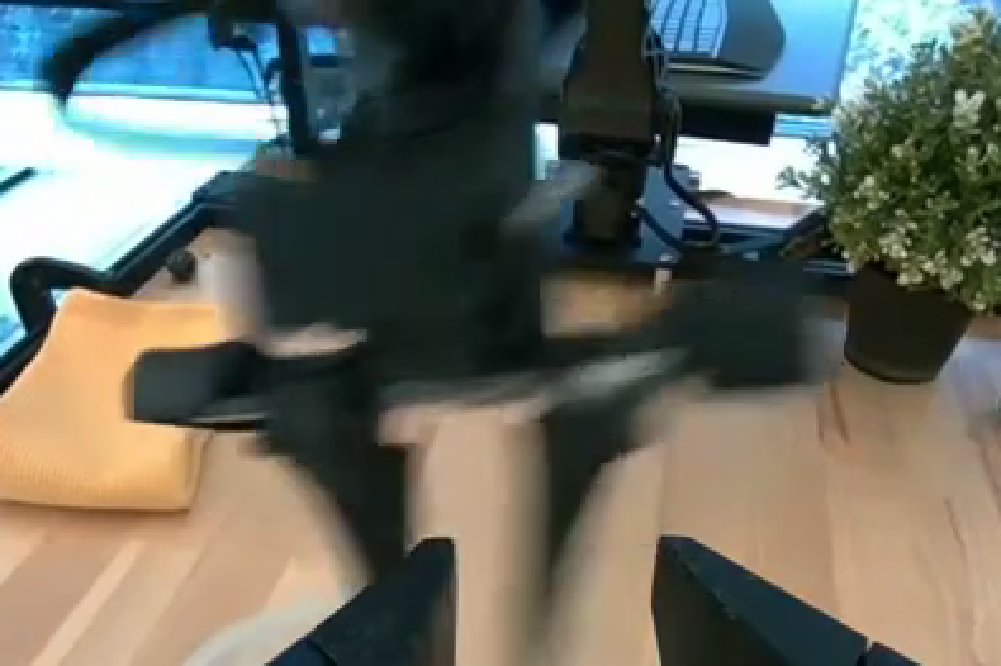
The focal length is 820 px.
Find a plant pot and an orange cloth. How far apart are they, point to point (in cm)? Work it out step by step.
Plant pot: pixel (905, 322), depth ~ 53.3 cm
Orange cloth: pixel (57, 449), depth ~ 46.2 cm
Difference in the image plane ~ 52.5 cm
Depth difference = 53.3 - 46.2 = 7.1 cm
Straight-line distance = sqrt(difference in the image plane**2 + depth difference**2) = sqrt(52.5**2 + 7.1**2) = 53.0 cm
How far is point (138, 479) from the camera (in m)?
0.46
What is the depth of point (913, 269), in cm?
45.3
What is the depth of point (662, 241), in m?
0.68
